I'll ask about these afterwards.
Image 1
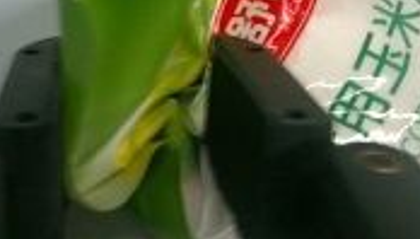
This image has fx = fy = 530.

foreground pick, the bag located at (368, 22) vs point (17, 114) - point (17, 114)
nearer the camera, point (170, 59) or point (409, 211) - point (409, 211)
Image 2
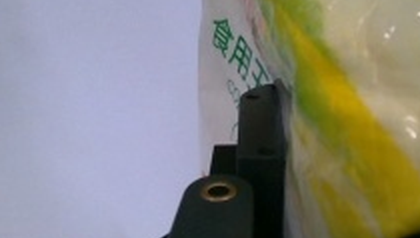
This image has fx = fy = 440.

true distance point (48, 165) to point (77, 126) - 4.2 cm
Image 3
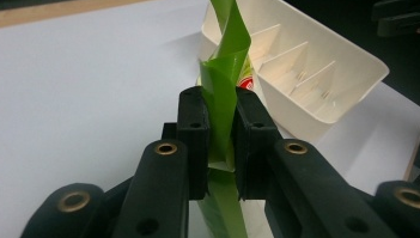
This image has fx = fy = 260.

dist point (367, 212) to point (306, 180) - 1.4 cm
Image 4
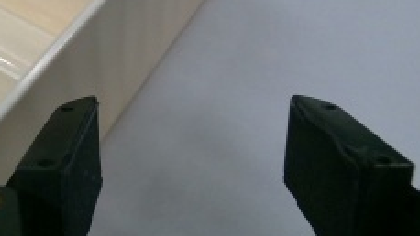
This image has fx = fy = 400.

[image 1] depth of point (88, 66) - 8.5 cm
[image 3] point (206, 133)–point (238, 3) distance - 38.5 cm
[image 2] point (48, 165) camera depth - 36.8 cm
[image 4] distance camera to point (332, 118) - 8.9 cm
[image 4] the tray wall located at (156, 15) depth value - 14.7 cm
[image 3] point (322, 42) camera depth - 39.6 cm
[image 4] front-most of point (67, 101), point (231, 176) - point (67, 101)
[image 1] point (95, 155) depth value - 8.5 cm
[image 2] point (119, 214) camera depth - 34.6 cm
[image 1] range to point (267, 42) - 11.6 cm
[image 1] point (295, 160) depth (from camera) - 8.2 cm
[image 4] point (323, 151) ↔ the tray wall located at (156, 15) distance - 8.8 cm
